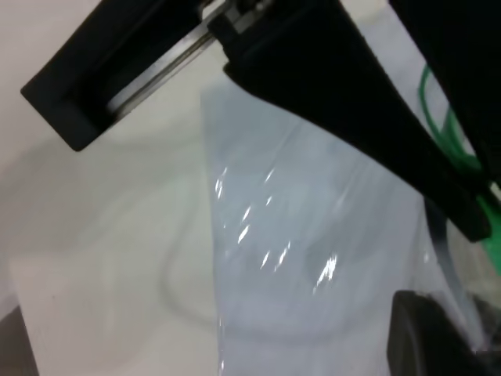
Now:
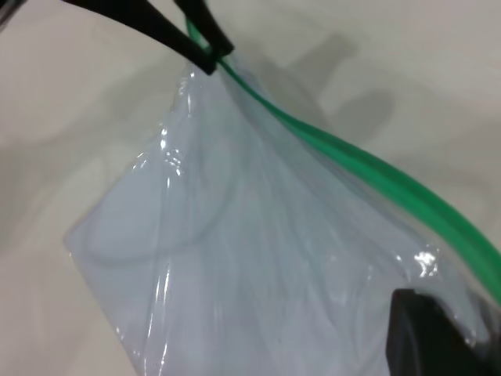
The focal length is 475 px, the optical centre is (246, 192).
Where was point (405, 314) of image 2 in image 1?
on the gripper
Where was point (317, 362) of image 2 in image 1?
out of view
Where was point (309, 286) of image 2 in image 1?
hidden
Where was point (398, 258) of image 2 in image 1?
out of view
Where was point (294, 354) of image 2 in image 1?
out of view
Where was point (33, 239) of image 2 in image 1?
[116, 209]
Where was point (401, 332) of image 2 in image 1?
on the gripper
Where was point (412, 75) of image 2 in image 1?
out of view
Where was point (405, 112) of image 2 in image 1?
out of view
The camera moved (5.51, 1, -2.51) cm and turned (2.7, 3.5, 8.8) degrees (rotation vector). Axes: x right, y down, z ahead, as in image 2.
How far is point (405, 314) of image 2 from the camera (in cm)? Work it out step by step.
In image 1: it moves with the camera, so can't triangulate
Depth ≈ 10.8 cm
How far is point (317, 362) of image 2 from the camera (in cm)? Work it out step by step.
In image 1: out of view, so can't triangulate
Depth ≈ 26.2 cm
